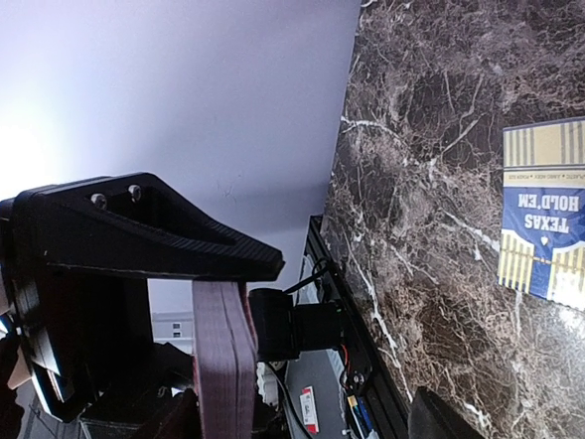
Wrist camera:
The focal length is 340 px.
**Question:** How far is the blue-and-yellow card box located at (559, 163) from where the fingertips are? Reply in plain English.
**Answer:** From the end effector fingertips to the blue-and-yellow card box located at (559, 163) it is 0.156 meters.

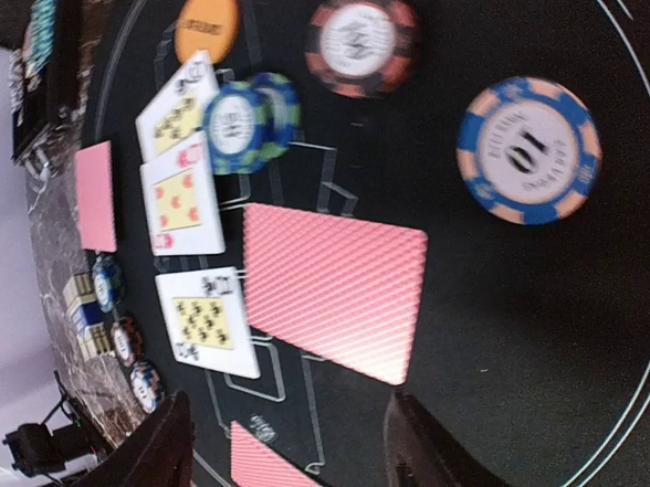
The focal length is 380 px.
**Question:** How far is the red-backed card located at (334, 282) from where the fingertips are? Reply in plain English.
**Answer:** From the end effector fingertips to the red-backed card located at (334, 282) it is 0.068 meters.

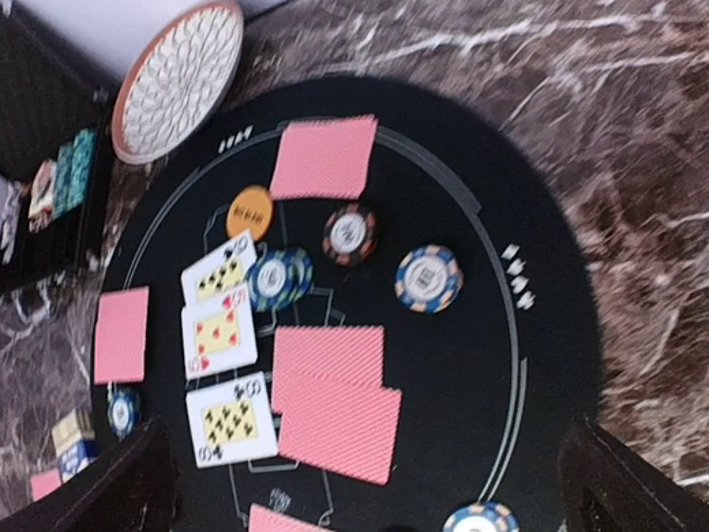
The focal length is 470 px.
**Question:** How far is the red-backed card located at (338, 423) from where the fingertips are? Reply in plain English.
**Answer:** From the end effector fingertips to the red-backed card located at (338, 423) it is 0.220 meters.

